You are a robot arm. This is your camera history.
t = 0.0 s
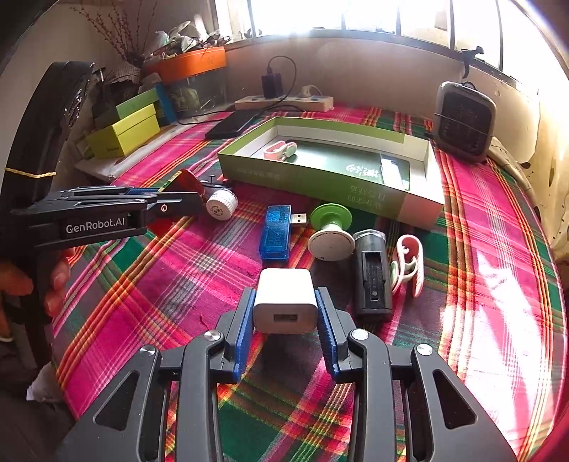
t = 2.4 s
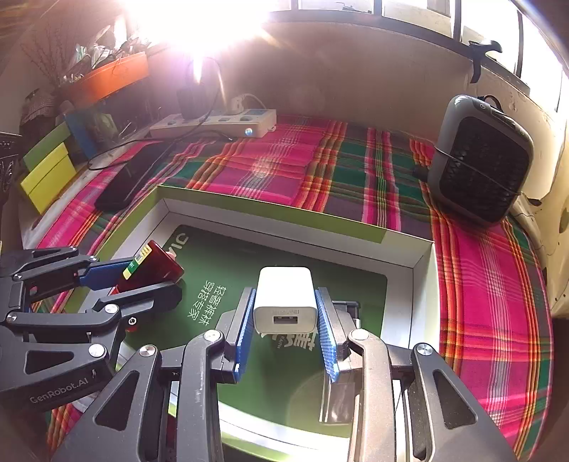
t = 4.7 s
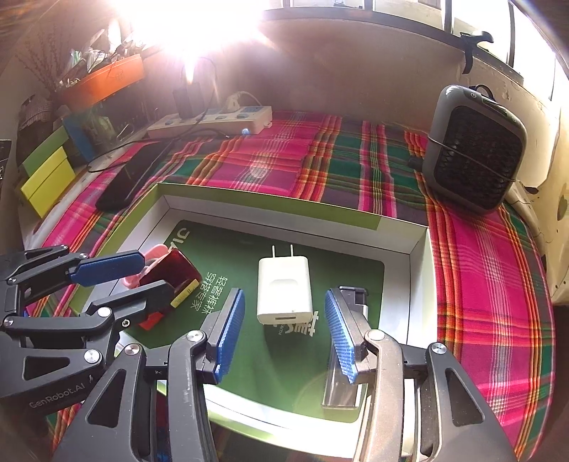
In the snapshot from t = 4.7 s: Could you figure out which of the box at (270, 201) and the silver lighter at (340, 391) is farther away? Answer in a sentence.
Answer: From the camera's viewpoint, the farther of the box at (270, 201) and the silver lighter at (340, 391) is the box.
